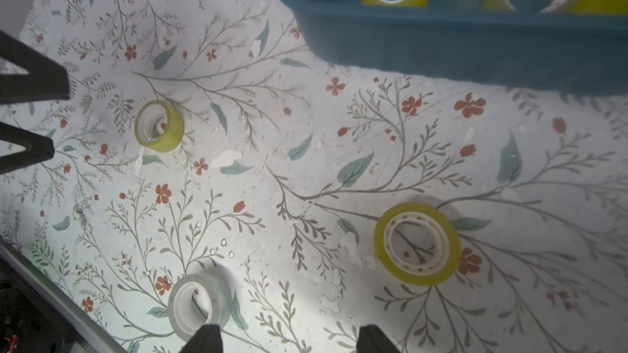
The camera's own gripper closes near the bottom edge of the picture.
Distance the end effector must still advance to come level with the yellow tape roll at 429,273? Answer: 2.0 inches
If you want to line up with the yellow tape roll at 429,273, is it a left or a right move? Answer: Right
